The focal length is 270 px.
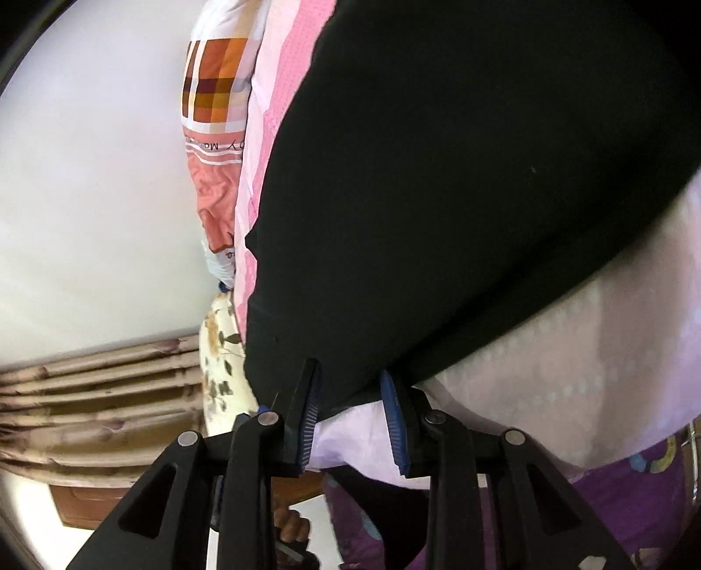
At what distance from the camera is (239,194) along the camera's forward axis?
0.48 meters

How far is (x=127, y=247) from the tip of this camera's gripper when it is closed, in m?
0.89

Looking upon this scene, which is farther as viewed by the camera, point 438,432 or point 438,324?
point 438,324

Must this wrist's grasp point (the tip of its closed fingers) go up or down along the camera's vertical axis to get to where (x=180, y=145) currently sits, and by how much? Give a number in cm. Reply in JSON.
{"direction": "up", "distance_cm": 40.6}

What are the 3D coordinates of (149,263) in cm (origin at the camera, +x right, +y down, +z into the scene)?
(-68.0, -12.7, 73.5)

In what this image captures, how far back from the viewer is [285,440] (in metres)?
0.07

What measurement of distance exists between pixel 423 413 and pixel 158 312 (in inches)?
48.05

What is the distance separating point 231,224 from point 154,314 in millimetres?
692

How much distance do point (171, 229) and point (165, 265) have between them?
0.565ft

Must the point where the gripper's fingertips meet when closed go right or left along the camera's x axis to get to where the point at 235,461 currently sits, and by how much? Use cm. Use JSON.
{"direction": "left", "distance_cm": 3.0}

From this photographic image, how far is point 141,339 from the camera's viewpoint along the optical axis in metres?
1.05

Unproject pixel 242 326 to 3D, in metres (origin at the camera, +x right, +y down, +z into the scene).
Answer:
(-0.304, 0.073, 0.726)

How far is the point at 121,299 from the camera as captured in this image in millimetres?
789

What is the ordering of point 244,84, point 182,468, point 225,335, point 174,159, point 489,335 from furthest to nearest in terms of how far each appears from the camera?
point 225,335, point 174,159, point 244,84, point 489,335, point 182,468

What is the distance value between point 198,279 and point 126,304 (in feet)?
1.17

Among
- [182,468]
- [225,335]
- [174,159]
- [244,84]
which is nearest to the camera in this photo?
[182,468]

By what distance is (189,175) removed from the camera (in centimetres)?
56.0

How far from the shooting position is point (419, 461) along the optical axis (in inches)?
2.53

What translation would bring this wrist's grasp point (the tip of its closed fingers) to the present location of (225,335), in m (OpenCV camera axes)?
(-0.392, 0.071, 0.662)

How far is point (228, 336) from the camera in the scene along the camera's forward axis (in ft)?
2.59

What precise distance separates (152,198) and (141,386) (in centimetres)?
87.6

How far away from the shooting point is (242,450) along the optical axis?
6.0 centimetres

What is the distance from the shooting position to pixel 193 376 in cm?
107.5

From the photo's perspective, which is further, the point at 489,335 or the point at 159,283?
the point at 159,283

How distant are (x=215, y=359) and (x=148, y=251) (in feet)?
1.42

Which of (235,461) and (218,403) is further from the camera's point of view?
(218,403)

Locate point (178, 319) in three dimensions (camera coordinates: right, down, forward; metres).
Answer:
(-0.778, 0.083, 1.054)
